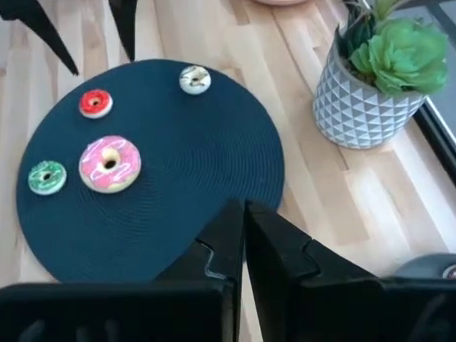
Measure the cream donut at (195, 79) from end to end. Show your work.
True size ≈ 4.9 cm
Endpoints: (179, 79), (210, 79)
Size in the image = 210 - 179 = 31 px
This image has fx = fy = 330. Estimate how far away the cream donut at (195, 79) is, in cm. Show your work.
Depth = focal length · true size / size in the image = 330 · 4.9 / 31 = 52.2 cm
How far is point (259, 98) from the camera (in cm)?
51.4
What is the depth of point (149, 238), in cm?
41.6
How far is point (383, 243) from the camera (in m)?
0.406
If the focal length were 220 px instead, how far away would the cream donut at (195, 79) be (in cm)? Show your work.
Depth = focal length · true size / size in the image = 220 · 4.9 / 31 = 34.8 cm
